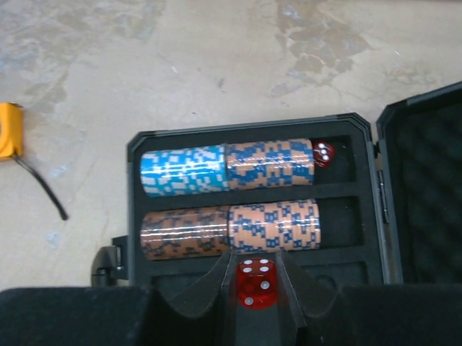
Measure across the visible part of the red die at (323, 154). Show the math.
Physical size ~ 2.2 cm
Edges: (323, 141), (323, 167)
Size in the image = 167 - 141 = 26 px
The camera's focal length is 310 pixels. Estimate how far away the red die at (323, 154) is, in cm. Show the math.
Depth = focal length * physical size / size in the image = 310 * 2.2 / 26 = 26.2 cm
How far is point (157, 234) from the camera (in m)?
0.24
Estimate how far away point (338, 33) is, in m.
0.33
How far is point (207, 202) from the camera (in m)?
0.26
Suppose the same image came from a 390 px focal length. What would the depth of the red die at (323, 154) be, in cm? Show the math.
Depth = focal length * physical size / size in the image = 390 * 2.2 / 26 = 33.0 cm
